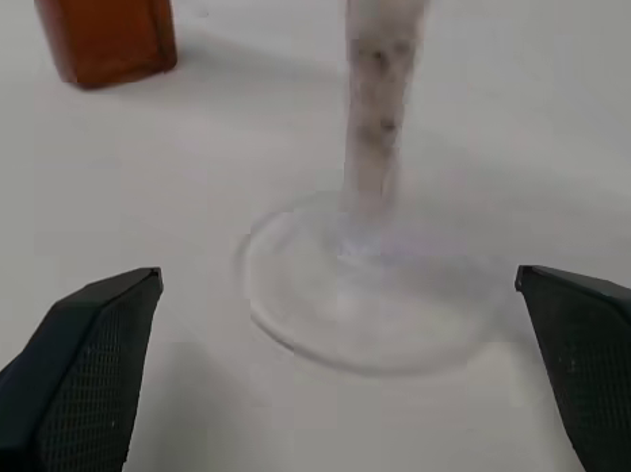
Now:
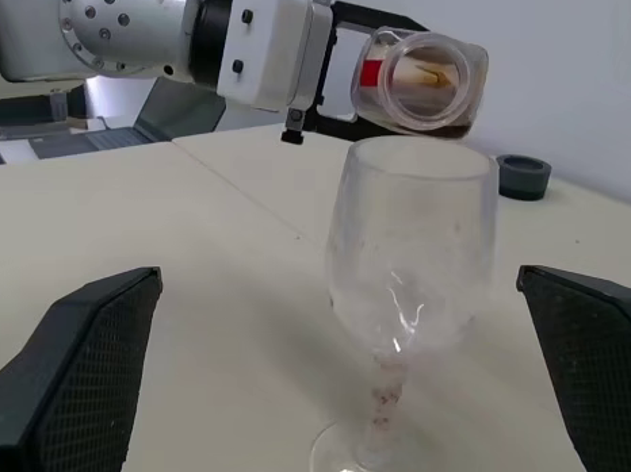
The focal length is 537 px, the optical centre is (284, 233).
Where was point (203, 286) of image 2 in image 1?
[87, 108]
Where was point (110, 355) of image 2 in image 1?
on the gripper
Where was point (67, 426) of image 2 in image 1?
on the gripper
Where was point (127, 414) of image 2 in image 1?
on the gripper
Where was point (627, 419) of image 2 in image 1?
on the gripper
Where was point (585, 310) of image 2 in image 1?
on the gripper
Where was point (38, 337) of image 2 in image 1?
on the gripper
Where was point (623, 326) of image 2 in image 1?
on the gripper
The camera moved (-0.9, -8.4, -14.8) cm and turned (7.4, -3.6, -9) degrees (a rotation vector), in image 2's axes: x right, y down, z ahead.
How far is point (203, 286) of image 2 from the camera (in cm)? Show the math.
In image 1: (87, 108)
Lens distortion: small
Without the rotation = (87, 108) rotated by (-7.4, 3.6, 9) degrees = (144, 156)
Shift in y = 156 - 286 = -130 px
Pixels from centre = 156 - 233 = -77 px
Depth = (focal length · move down - pixels from centre · move ahead) / shift = (537 · (-8.4) - (-77) · (-14.8)) / (-130) = (-4510.8 - 1139.6) / (-130) = -5650.4 / (-130) = 43.5 cm
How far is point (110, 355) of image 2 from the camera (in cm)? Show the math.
In image 1: it moves with the camera, so can't triangulate
Depth ≈ 7.6 cm
